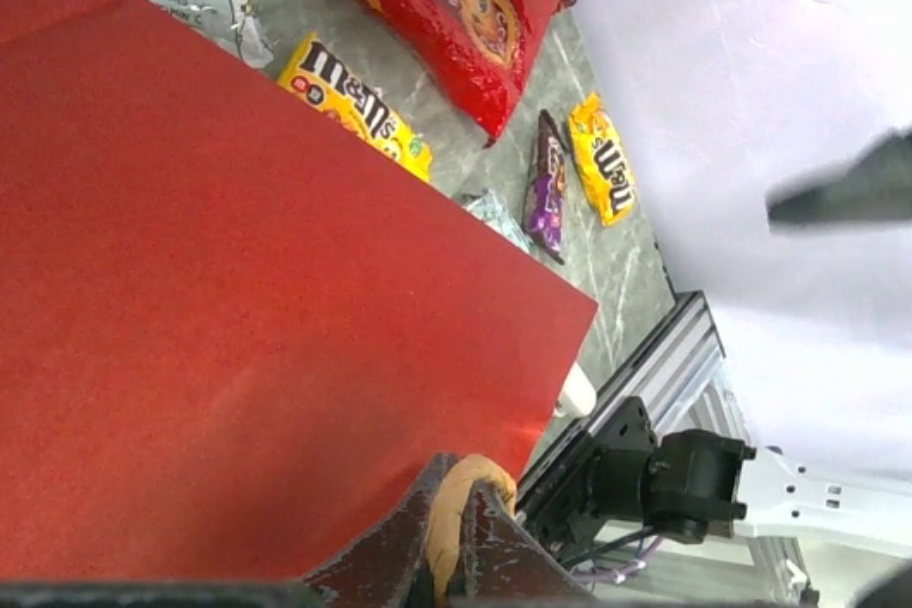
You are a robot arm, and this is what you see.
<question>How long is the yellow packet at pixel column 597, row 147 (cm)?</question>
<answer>approx. 10.9 cm</answer>
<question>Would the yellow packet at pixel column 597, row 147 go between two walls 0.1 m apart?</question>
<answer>yes</answer>
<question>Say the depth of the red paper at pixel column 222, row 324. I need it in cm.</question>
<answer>approx. 17.4 cm</answer>
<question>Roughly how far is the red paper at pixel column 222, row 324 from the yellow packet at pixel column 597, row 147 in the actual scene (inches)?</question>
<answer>approx. 20.3 in</answer>
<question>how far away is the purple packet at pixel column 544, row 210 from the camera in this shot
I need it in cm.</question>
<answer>approx. 56.4 cm</answer>
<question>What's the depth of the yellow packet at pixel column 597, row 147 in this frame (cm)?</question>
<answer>approx. 61.5 cm</answer>
